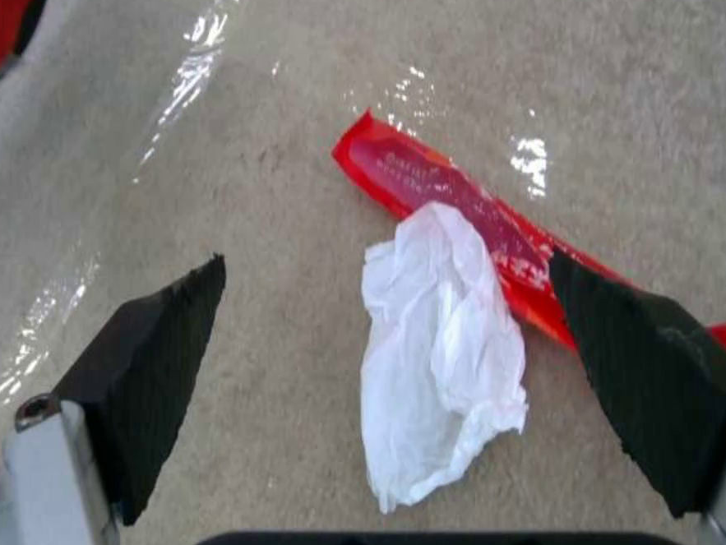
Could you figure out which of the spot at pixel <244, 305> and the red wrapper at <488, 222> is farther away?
The spot at pixel <244, 305>
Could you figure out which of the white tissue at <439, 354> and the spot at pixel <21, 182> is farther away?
The spot at pixel <21, 182>
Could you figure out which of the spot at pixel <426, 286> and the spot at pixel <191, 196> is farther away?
The spot at pixel <191, 196>
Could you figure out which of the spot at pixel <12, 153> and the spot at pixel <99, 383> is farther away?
The spot at pixel <12, 153>
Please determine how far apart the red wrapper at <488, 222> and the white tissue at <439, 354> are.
About 5.8 centimeters
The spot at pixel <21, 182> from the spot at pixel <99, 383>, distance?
About 40.2 centimeters
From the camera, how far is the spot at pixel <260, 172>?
About 28.5 centimeters
